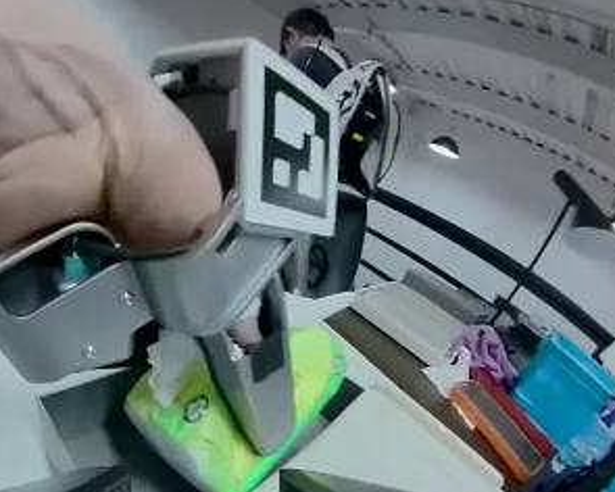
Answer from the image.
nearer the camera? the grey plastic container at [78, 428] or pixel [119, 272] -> Pretty sure it's pixel [119, 272].
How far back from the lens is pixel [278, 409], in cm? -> Somewhere near 14.7cm.
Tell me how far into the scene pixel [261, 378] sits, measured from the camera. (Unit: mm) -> That's 140mm.
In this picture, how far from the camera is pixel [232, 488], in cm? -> Roughly 12.9cm from the viewpoint.
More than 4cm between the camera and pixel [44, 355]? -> yep
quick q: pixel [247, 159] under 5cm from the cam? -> nope
